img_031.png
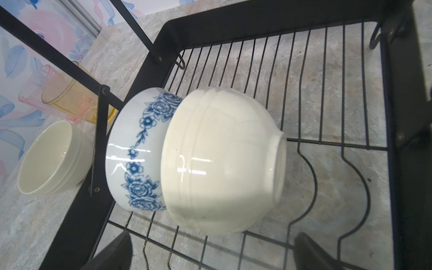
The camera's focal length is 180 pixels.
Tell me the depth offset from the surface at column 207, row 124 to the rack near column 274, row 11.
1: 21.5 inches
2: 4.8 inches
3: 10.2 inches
2
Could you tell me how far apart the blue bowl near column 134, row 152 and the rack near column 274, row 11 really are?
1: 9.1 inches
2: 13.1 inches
1
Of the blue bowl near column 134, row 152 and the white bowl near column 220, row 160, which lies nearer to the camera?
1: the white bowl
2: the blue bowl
1
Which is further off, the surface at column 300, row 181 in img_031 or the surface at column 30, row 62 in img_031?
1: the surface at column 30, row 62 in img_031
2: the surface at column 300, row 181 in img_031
1
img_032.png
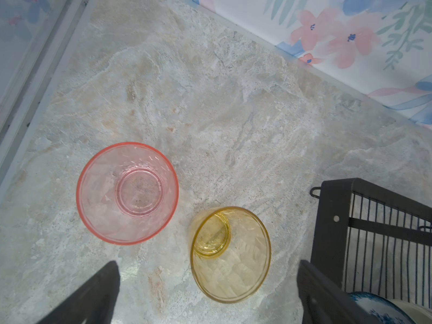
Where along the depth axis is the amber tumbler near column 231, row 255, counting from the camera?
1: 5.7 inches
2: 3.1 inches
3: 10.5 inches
3
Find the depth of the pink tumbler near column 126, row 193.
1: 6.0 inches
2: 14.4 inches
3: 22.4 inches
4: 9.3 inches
4
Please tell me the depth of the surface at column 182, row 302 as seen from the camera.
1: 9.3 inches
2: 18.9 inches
1
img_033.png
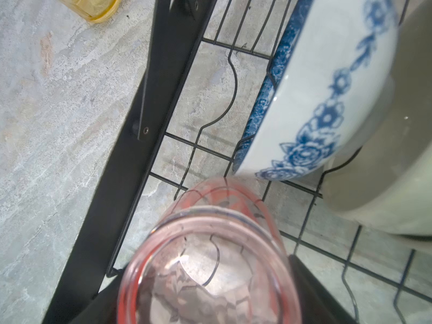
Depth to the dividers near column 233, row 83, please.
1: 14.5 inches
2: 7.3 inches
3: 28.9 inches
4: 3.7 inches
2
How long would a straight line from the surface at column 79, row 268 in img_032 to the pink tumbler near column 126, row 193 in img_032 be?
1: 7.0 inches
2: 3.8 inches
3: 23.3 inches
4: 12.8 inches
2
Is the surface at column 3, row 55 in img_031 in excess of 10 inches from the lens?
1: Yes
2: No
1
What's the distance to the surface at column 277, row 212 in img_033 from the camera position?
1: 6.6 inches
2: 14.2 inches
1
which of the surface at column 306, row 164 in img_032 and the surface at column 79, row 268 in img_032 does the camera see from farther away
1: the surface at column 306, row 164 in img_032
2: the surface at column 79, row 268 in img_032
1
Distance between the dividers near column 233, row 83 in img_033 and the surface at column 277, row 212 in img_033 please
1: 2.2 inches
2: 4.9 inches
2
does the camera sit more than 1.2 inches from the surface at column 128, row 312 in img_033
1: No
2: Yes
2
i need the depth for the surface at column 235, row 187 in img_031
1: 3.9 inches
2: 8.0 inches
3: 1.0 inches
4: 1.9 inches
1
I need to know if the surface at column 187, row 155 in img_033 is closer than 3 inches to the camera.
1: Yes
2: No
2
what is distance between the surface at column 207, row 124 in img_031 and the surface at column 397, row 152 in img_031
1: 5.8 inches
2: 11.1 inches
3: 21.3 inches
1
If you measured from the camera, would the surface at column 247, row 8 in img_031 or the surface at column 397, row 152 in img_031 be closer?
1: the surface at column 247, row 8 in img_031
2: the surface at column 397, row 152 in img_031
2
